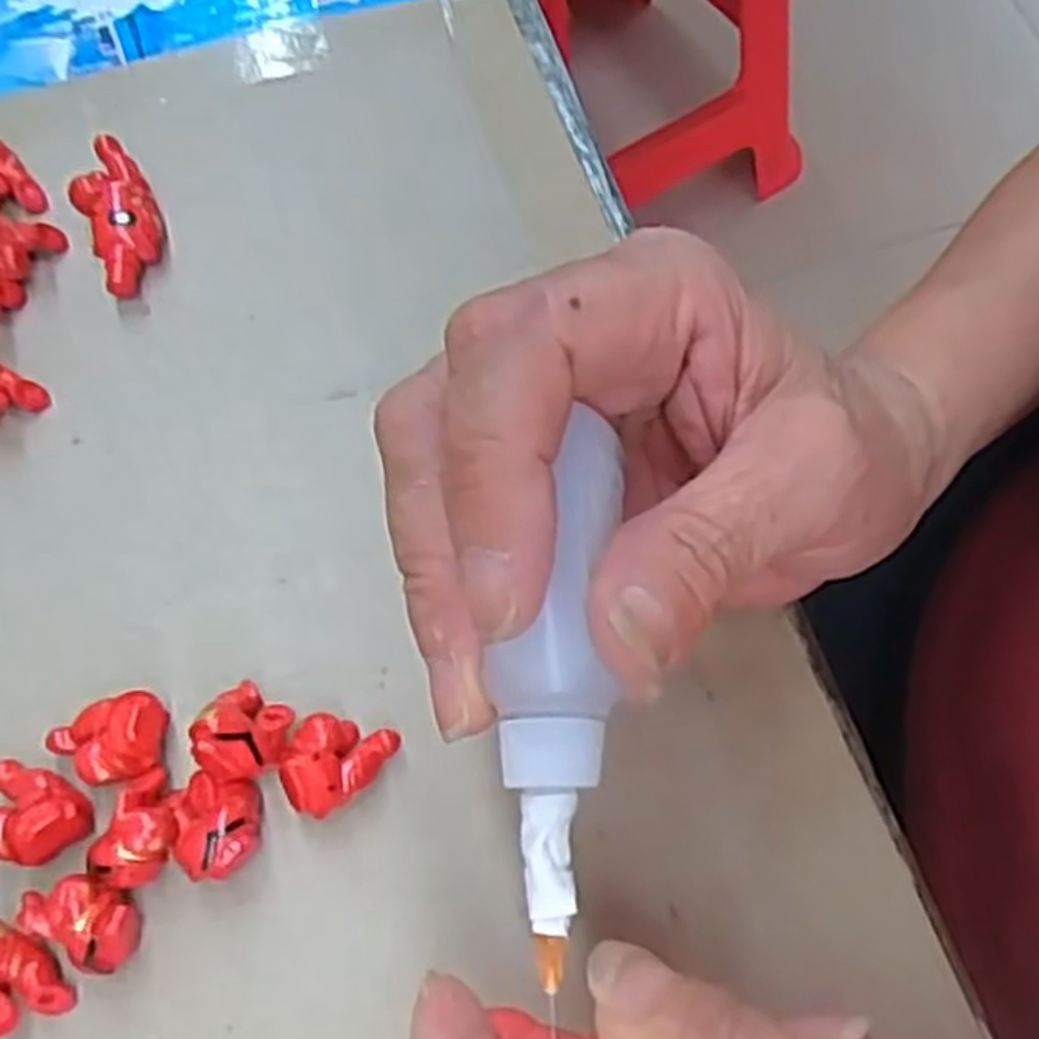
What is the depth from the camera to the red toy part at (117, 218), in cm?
29.2
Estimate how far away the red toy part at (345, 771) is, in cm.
23.7
